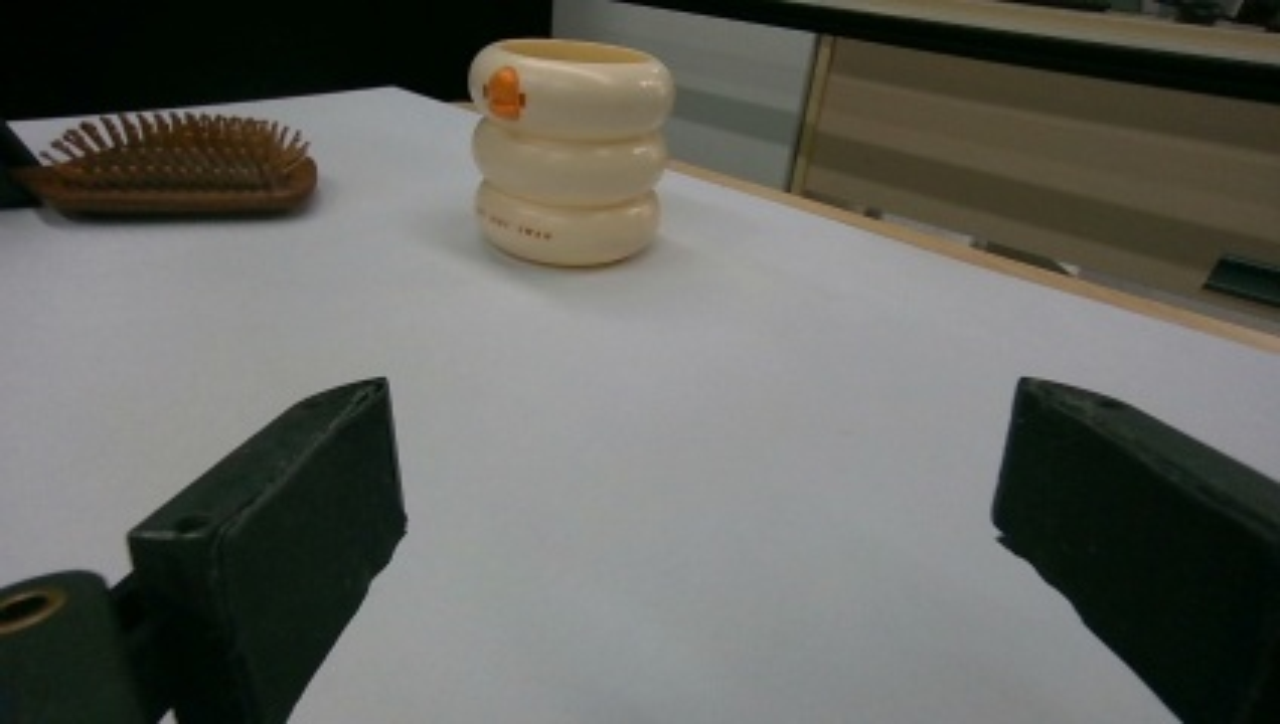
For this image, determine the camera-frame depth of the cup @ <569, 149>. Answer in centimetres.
31.1
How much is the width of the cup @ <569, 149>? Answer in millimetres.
97
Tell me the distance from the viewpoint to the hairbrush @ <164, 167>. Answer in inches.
14.0
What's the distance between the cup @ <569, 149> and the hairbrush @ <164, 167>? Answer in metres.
0.229
